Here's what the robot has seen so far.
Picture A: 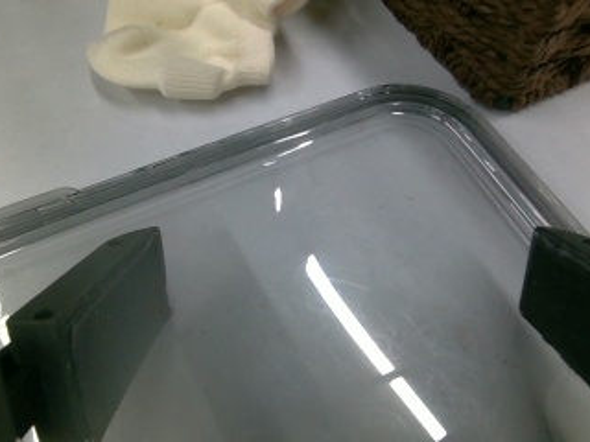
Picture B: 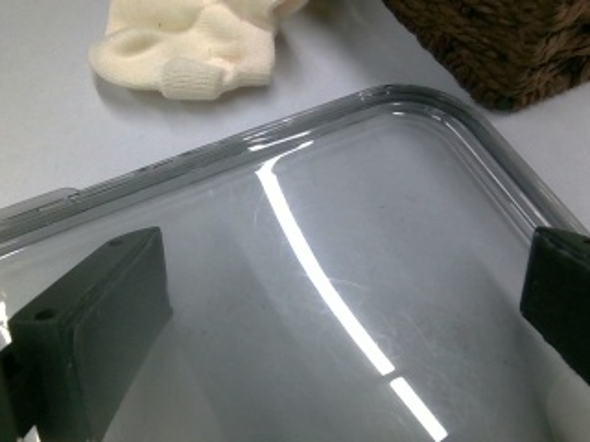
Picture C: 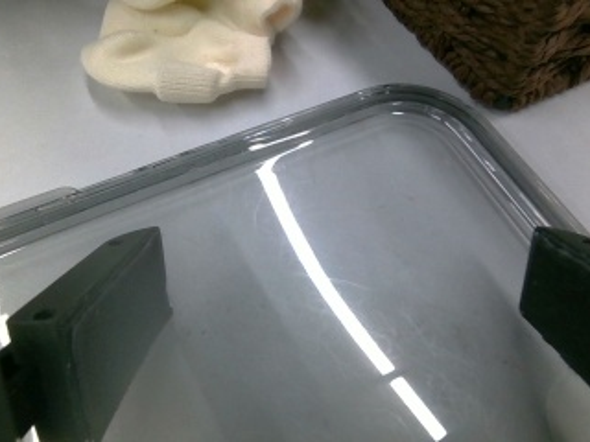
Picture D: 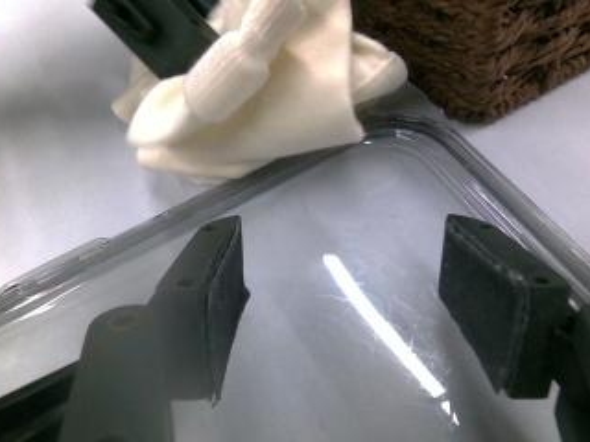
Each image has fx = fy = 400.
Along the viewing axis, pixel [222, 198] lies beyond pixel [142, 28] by 26 millimeters.
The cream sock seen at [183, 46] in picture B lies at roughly 142 millimeters from the camera.
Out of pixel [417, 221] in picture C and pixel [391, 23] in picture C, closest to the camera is pixel [417, 221] in picture C.
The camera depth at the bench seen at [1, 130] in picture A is 141 millimeters.
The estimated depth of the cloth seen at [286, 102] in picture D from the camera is 107 millimeters.
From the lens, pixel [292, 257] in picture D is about 130 millimeters away.
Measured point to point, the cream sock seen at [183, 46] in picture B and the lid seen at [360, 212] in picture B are 87 millimeters apart.
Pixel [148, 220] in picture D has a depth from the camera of 151 millimeters.
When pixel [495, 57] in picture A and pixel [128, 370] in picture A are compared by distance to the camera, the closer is pixel [128, 370] in picture A.
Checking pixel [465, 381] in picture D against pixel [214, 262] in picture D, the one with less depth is pixel [214, 262] in picture D.
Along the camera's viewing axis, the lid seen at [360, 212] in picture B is 118 millimeters out.
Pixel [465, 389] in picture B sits 94 millimeters from the camera.
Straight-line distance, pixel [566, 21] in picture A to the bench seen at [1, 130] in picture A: 180 millimeters.
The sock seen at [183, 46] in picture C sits 142 millimeters from the camera.
